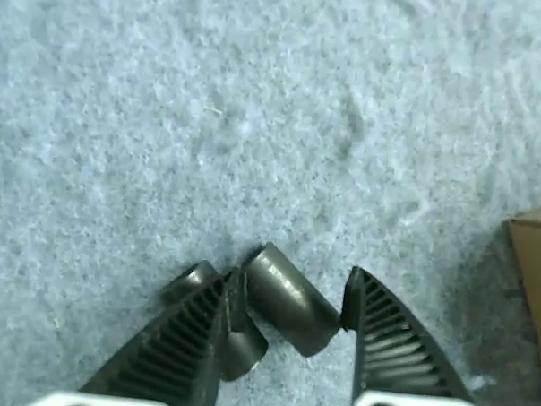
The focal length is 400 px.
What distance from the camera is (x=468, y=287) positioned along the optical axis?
14.2 cm

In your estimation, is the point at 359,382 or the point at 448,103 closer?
the point at 359,382

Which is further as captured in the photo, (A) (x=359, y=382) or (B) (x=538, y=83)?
(B) (x=538, y=83)

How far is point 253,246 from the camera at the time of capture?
0.134m

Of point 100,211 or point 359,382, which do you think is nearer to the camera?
point 359,382

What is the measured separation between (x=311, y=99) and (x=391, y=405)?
95mm

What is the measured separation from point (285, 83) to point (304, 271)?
0.207ft

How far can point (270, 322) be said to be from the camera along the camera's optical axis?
0.128 metres

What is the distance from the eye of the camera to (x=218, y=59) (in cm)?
13.2

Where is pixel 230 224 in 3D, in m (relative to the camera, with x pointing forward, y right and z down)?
(0.133, -0.013, 0.007)

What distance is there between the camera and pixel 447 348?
0.142m

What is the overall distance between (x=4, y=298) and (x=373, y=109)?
0.134 metres

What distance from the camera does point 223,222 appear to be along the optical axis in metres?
0.133

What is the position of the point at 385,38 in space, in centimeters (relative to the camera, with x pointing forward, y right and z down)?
(13.7, 3.9, -5.6)

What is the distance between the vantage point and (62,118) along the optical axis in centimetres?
12.8

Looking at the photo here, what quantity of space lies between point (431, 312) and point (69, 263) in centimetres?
12.2

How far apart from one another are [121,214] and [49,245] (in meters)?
0.024

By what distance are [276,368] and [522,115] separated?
124 mm

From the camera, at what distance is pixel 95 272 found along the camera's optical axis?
13.0cm

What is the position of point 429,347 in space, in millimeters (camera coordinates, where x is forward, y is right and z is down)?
(89, 35, 32)

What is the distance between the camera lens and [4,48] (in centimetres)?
12.5
